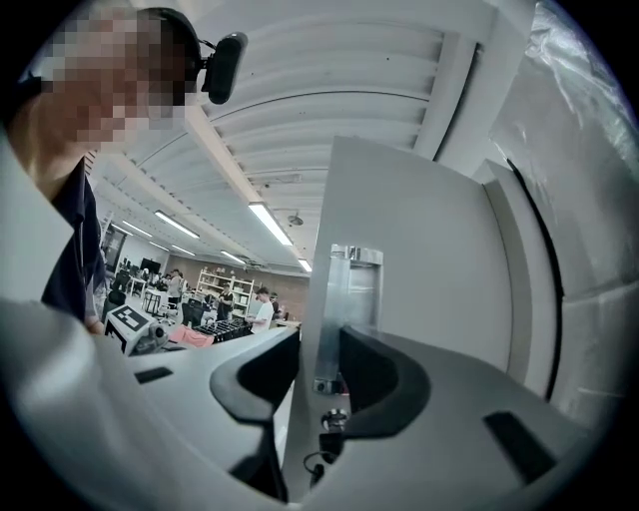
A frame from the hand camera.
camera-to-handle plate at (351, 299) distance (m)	0.11
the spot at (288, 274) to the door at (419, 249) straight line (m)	4.98
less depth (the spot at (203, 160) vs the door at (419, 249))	door at (419, 249)
